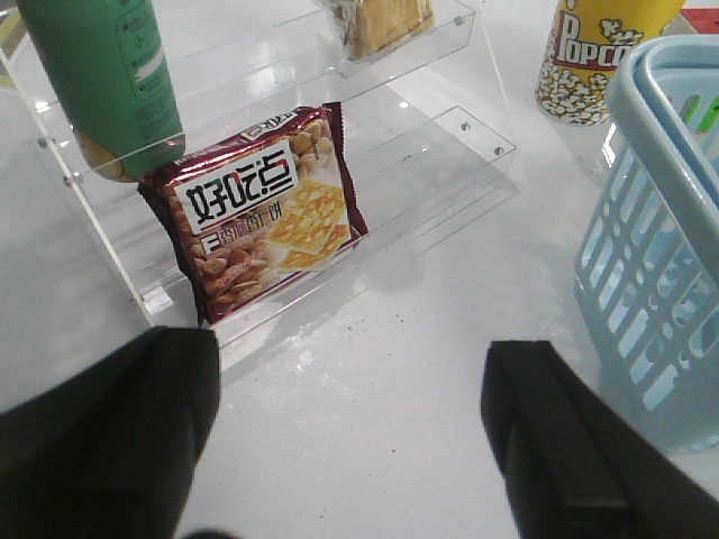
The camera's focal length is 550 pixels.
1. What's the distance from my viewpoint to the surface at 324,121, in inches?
~14.8 in.
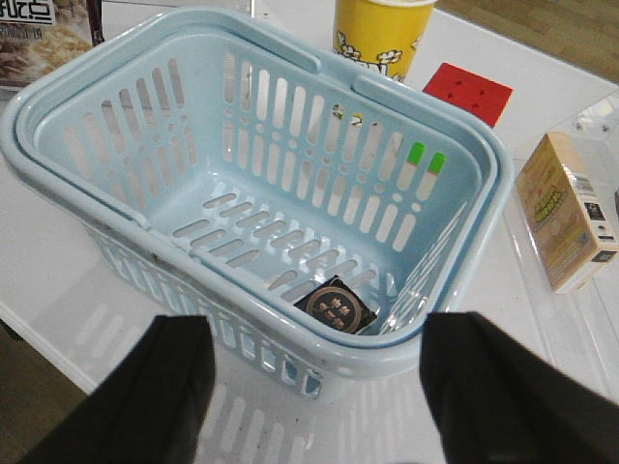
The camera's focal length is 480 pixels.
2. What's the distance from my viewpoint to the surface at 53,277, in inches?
~17.6 in.
